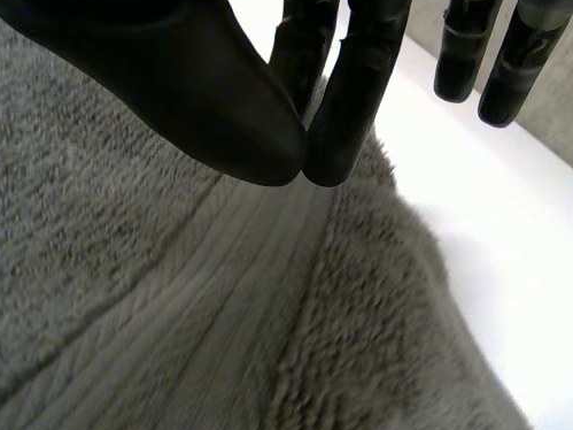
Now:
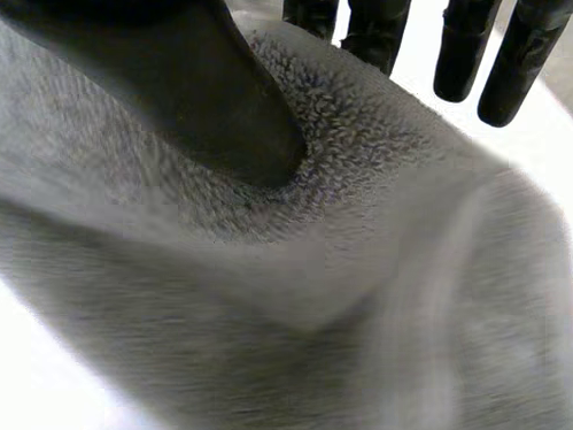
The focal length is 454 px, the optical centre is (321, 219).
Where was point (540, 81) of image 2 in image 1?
hidden
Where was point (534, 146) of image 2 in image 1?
[445, 123]
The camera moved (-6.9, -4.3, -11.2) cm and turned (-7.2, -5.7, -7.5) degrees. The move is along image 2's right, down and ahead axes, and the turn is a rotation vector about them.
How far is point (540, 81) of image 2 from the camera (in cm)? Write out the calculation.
Same point in image 1: hidden, so can't triangulate
Depth ≈ 65.8 cm
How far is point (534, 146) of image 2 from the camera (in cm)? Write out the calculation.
Same point in image 1: (445, 123)
Lens distortion: small
Without the rotation = (445, 123) rotated by (7.2, 5.7, 7.5) degrees = (517, 79)
Disparity in y = 79 - 146 = -67 px
Pixels from centre = 79 - 219 = -140 px
Depth = (focal length × move down - pixels from centre × move ahead) / disparity = (454 × (-4.3) - (-140) × (-11.2)) / (-67) = (-1952.2 - 1568) / (-67) = -3520.2 / (-67) = 52.5 cm
